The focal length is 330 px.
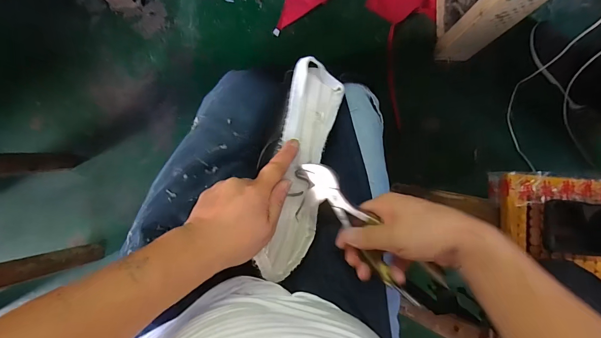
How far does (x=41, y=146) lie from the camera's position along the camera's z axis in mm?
901

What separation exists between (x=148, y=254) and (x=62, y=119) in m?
0.857

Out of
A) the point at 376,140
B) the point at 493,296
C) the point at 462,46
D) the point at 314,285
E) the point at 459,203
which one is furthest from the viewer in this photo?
the point at 462,46

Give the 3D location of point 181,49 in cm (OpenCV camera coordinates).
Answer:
(-33.9, -33.9, 93.3)

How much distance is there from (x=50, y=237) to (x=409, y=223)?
3.497ft

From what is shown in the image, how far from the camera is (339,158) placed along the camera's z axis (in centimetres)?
41.5

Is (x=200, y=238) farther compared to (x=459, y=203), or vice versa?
(x=459, y=203)

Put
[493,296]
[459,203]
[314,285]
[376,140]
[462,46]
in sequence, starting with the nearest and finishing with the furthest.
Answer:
1. [493,296]
2. [314,285]
3. [376,140]
4. [459,203]
5. [462,46]

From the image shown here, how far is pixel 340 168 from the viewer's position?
0.410 m

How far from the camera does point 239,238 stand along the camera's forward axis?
1.040ft

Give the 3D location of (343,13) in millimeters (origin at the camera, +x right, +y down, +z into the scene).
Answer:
(129, -460, 972)

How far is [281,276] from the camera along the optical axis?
0.392m

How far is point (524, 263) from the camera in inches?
11.27

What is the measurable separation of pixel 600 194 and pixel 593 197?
1.2cm

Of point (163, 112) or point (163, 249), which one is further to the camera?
point (163, 112)

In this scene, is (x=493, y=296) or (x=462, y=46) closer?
(x=493, y=296)

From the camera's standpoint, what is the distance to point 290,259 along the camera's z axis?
39.3cm

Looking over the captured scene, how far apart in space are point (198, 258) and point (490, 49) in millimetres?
990

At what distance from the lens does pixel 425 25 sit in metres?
0.927

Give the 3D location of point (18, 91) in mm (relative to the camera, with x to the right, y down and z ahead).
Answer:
(-803, -220, 932)

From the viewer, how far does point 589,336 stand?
0.256 m

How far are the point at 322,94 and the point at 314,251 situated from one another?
19.4cm

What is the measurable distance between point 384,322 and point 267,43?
0.816 m
